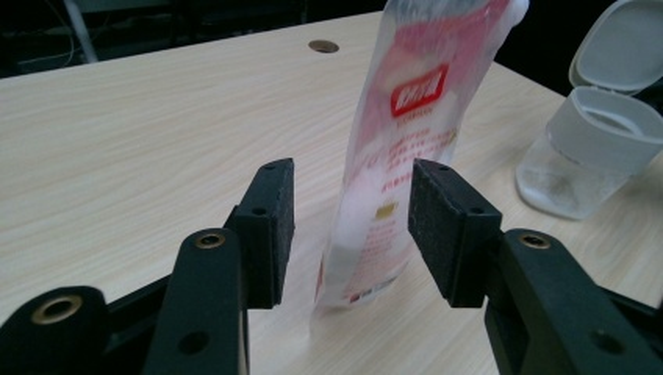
<question>In this photo, does the spot at pixel column 291, row 77 lie less than 30 cm from the point the shot was taken from? True or false?</question>
<answer>False.</answer>
<question>Distance from the spot at pixel column 136, row 307 to the spot at pixel column 291, row 77?</question>
<answer>43.0 cm.</answer>
<question>Give the depth of the jar at column 587, row 147 relative to the camera.</question>
<answer>28.5 cm.</answer>
<question>The spot at pixel column 254, row 272 is how far from the camera?</question>
<answer>8.1 cm.</answer>
